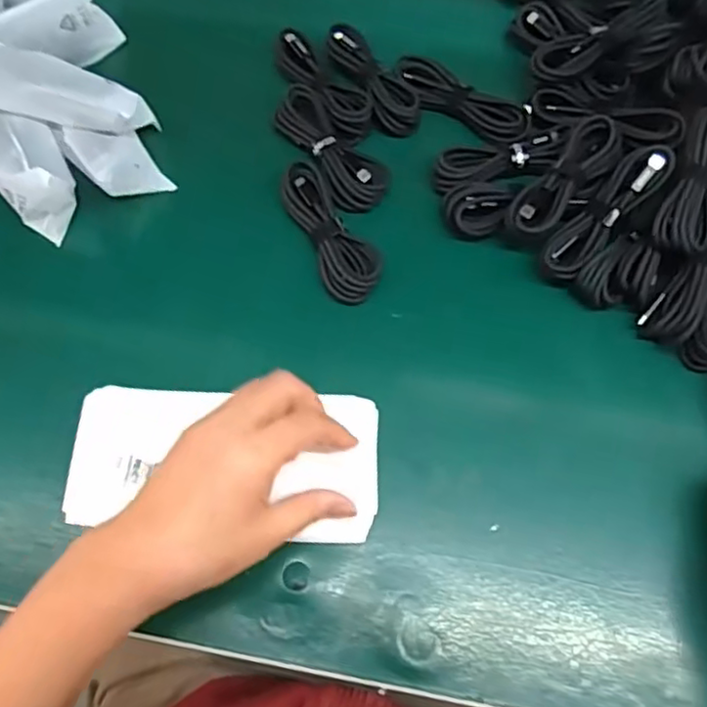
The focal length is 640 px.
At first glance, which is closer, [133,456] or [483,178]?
[133,456]

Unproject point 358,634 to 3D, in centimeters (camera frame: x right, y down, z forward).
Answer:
(0.3, 15.6, 35.9)

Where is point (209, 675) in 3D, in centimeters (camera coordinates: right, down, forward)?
(-9.2, 20.6, 41.4)

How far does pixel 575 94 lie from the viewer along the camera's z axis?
1.534 ft

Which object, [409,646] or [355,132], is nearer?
[409,646]

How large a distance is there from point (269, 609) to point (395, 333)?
18.6cm

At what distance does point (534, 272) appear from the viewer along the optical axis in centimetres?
43.9

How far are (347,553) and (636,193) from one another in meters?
0.293

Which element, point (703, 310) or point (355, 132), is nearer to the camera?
point (703, 310)

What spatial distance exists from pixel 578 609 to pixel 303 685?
0.161 m

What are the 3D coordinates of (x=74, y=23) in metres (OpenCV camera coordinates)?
(-0.217, -0.257, 0.492)

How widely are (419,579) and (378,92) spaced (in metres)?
0.341

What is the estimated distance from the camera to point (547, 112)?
470 mm

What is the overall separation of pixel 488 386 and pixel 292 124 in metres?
0.242

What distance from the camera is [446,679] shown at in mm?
351

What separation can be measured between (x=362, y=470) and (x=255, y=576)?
85mm

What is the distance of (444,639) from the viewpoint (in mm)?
357

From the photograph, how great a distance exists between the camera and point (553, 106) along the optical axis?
0.474 m

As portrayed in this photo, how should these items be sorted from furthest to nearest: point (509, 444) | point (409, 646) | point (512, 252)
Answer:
point (512, 252), point (509, 444), point (409, 646)

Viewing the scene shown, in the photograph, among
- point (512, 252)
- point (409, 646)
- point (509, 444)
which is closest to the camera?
point (409, 646)

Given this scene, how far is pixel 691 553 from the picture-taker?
14.99 inches

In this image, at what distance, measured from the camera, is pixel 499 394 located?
0.406 meters

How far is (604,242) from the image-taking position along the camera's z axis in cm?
42.4
